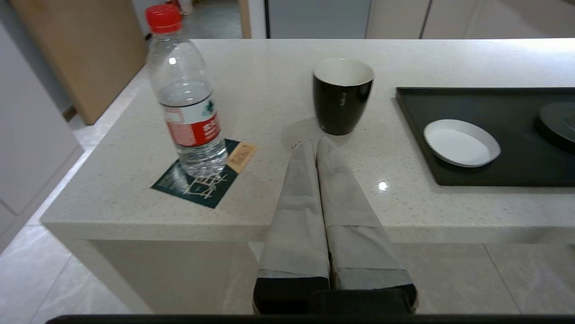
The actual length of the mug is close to 12.0 centimetres.
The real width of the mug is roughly 7.9 centimetres.
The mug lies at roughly 46.9 centimetres from the camera.
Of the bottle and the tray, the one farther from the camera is the tray.
